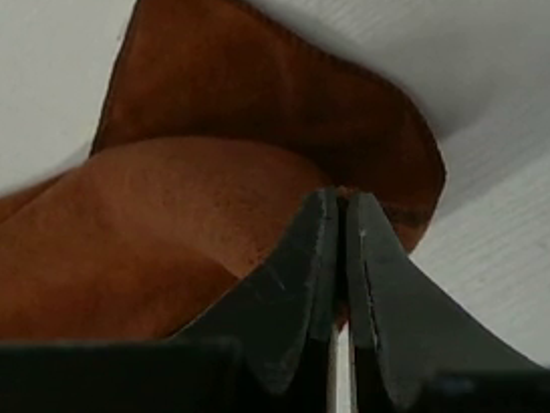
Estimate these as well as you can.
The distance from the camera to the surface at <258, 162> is 30.9 centimeters.
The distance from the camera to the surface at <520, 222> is 27.8 centimeters.
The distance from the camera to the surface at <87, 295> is 38.8 centimeters.
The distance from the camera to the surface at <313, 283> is 10.0 centimeters.
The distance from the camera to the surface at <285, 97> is 30.0 centimeters.
